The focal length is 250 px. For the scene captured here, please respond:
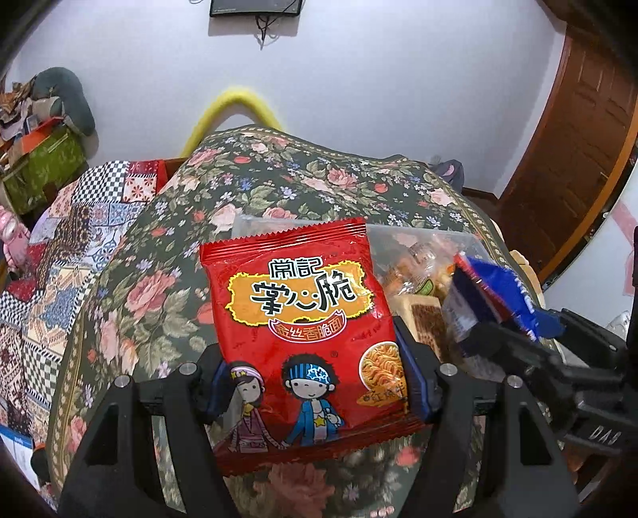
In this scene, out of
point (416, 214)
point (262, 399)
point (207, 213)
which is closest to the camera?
point (262, 399)

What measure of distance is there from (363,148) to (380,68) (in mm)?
505

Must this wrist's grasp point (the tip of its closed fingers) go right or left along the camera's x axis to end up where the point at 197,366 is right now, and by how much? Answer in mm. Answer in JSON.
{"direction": "left", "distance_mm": 43}

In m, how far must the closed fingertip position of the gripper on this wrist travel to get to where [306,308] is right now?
0.034

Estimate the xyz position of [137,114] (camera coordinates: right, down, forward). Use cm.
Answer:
(-94.5, -74.2, 84.2)

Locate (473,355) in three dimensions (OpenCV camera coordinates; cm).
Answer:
(8.0, 5.1, 10.3)

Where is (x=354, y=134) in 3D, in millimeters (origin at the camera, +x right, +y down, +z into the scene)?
(198, -696, 1256)

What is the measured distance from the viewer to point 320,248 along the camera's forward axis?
12.2cm

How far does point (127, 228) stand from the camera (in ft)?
1.673

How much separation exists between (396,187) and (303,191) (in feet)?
0.706

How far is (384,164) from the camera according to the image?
21.08 inches

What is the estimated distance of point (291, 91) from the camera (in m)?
1.005

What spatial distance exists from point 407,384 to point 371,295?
4.4 cm

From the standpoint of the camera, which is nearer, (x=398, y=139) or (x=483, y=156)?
(x=398, y=139)

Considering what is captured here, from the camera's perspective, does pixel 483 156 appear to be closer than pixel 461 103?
No

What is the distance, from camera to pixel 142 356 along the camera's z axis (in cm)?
15.4

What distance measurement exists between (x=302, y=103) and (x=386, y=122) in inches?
19.42

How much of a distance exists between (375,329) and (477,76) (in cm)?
173.0

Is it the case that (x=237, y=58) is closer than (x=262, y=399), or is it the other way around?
(x=262, y=399)

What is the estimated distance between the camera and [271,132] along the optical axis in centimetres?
47.3

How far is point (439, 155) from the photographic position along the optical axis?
4.733 feet

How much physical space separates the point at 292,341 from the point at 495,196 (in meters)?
2.381

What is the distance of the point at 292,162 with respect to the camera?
0.431 meters

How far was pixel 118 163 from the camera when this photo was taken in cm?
50.4

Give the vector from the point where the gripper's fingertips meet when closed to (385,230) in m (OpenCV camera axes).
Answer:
(0.058, -0.059, 0.077)

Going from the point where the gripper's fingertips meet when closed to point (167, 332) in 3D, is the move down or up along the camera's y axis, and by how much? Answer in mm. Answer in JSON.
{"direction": "down", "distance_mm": 29}

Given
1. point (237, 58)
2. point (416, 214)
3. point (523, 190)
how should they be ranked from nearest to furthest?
point (416, 214)
point (237, 58)
point (523, 190)
